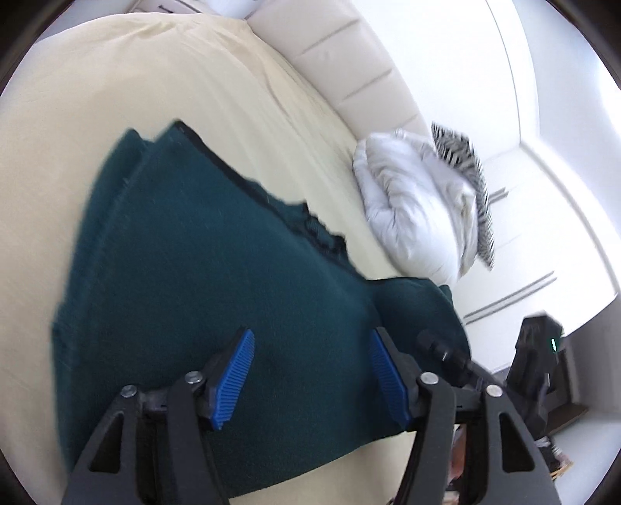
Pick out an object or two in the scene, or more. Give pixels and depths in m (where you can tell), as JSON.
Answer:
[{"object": "pillow", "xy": [415, 202], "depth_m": 0.629}, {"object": "sweater", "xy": [217, 272], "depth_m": 0.148}, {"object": "bed sheet", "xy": [116, 97]}, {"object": "headboard", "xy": [349, 51]}]

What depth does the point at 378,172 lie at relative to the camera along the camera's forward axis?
30.17 inches

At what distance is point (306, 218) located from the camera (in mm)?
311

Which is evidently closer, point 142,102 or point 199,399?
point 199,399

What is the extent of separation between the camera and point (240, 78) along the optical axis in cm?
35.6

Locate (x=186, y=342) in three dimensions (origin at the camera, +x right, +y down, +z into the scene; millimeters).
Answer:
(-65, 39, 109)

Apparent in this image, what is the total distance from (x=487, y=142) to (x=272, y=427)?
2.806 metres

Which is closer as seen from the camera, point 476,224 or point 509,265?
point 476,224

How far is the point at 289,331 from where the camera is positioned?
17.9 cm

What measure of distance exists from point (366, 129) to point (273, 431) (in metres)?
1.840

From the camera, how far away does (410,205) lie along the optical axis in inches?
24.93

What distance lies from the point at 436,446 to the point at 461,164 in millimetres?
810

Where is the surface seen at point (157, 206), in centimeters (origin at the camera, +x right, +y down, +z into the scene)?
(-9.9, -4.0, 12.7)

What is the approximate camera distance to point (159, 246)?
119 mm

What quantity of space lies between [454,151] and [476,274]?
5.058ft

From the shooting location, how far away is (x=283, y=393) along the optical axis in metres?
0.148

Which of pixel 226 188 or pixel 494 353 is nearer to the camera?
pixel 226 188

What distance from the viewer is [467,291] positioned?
1.717 metres
